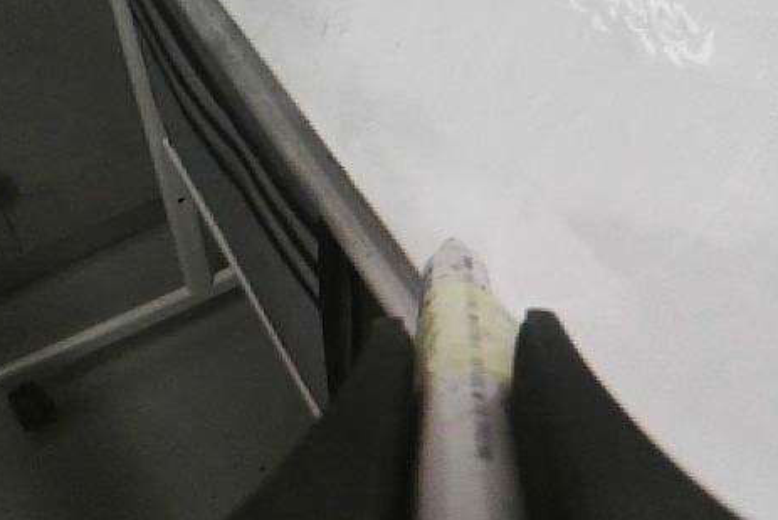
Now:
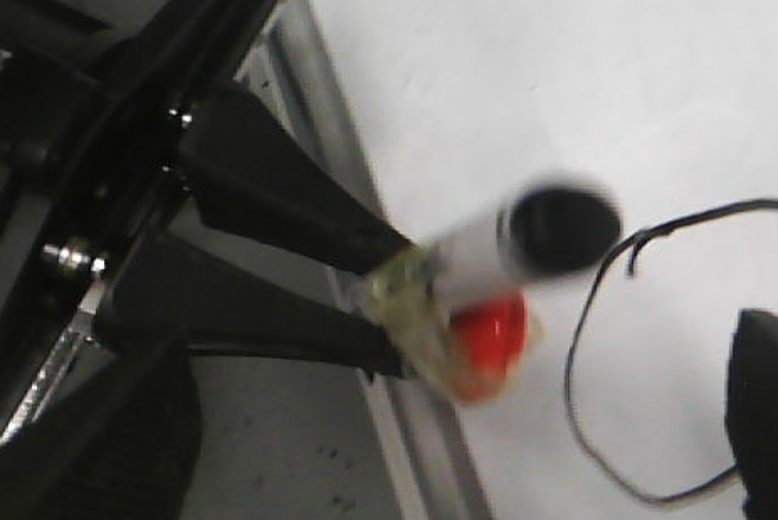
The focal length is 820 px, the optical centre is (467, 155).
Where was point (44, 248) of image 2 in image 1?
moved
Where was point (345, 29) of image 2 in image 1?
[262, 9]
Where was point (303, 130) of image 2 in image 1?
[236, 107]
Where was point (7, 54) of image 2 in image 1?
moved
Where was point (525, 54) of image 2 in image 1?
out of view
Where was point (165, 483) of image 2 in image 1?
on the gripper
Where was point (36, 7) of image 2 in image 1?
moved
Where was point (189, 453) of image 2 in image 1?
on the gripper
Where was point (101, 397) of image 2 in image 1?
on the gripper
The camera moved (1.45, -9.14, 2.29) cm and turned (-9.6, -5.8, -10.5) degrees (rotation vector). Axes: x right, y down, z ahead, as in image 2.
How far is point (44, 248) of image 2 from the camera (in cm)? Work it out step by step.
Match in image 1: it moved, so can't triangulate
Depth ≈ 16.1 cm
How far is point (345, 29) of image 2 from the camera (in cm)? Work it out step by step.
Match in image 1: (262, 9)
Lens distortion: small
Corrected for the turn = (262, 9) rotated by (9.6, 5.8, 10.5) degrees = (384, -163)
Disparity in y = -163 − 29 = -192 px
Pixels from centre = -163 − 155 = -318 px
Depth = (focal length × move down − pixels from centre × move ahead) / disparity = (820 × (-9.14) − (-318) × 2.29) / (-192) = (-7494.8 − (-728.22)) / (-192) = -6766.58 / (-192) = 35.2 cm
